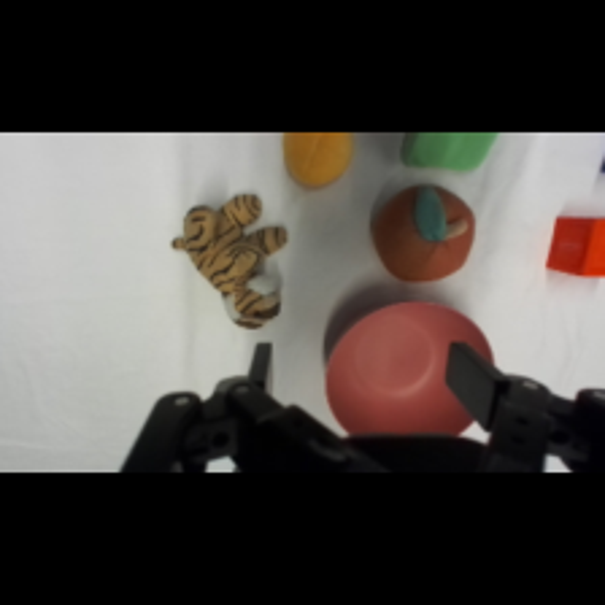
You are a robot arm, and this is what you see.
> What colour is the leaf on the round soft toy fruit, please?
Teal, or blue-green
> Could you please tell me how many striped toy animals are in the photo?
There is one striped toy animal.
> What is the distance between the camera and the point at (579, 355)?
40.2 centimeters.
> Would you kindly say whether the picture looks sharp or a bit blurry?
The picture looks a bit blurry.
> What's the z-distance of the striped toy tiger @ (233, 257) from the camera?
30.6 centimeters.
